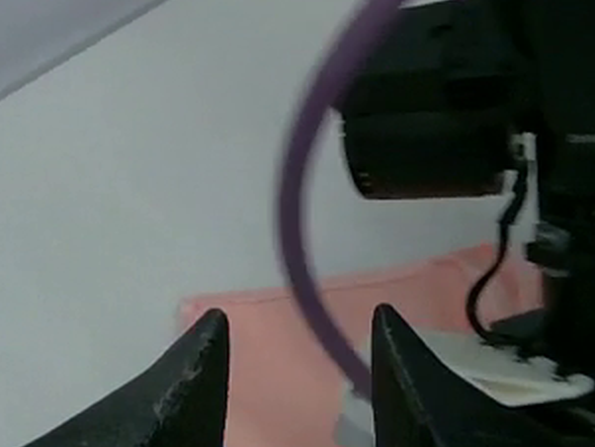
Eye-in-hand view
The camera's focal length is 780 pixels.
- point-to-point distance the spot at (x=548, y=212)–the spot at (x=495, y=388) (meters): 0.063
- the spot at (x=380, y=167) depth (from camera) (meters): 0.281
- farther item, the spot at (x=548, y=212) vs the spot at (x=206, y=279): spot at (x=206, y=279)
- larger camera distance the spot at (x=265, y=97) or the spot at (x=250, y=396): spot at (x=265, y=97)
- distance from camera to the spot at (x=495, y=388) (meters): 0.264
